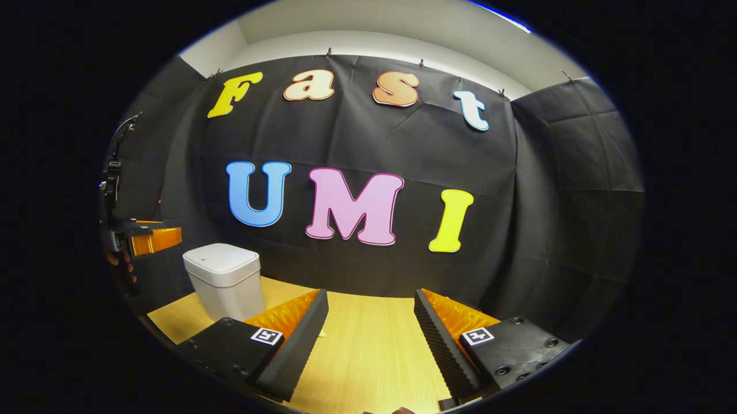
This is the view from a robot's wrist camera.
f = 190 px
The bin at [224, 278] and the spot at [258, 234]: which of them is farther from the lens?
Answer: the spot at [258, 234]
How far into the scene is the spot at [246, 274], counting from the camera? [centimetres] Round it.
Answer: approximately 41 centimetres
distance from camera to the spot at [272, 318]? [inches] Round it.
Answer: approximately 3 inches
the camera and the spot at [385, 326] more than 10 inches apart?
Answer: yes
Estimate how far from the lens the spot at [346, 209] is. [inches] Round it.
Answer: approximately 31 inches
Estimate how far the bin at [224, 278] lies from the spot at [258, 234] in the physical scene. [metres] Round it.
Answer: approximately 0.44 metres
